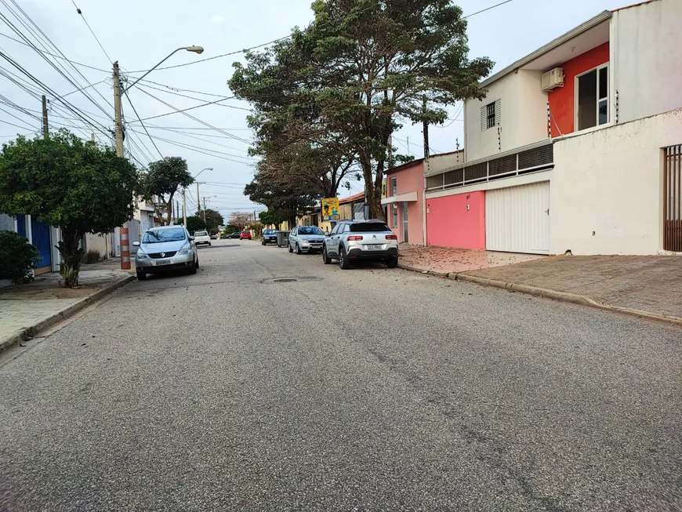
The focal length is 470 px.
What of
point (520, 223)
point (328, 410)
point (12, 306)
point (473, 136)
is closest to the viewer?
point (328, 410)

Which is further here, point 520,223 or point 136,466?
point 520,223

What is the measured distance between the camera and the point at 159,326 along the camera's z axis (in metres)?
7.44

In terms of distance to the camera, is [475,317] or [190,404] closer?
[190,404]

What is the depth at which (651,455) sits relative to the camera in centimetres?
300

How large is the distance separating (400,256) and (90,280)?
10.9 m

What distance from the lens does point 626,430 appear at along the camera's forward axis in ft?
11.0

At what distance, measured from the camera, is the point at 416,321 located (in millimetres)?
7148

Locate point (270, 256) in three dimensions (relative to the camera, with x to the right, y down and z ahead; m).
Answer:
(-3.55, 0.04, 23.97)

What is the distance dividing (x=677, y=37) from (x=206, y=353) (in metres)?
14.3

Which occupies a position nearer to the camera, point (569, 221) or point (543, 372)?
point (543, 372)

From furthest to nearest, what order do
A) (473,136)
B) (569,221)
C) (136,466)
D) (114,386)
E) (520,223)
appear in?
1. (473,136)
2. (520,223)
3. (569,221)
4. (114,386)
5. (136,466)

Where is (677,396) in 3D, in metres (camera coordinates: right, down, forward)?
(2.83, 1.18, 3.98)

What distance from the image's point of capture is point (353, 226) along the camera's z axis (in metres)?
15.4

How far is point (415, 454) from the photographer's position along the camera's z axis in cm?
309

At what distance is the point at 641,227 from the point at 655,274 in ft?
8.91

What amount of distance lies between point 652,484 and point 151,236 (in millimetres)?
15977

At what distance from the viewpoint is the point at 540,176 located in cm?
1499

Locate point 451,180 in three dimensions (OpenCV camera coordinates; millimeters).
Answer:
(4997, -3390, 21328)

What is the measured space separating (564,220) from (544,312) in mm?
7229

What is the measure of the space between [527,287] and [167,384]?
7880 millimetres

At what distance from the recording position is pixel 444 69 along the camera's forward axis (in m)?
18.3

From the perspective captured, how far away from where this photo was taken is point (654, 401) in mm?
3865
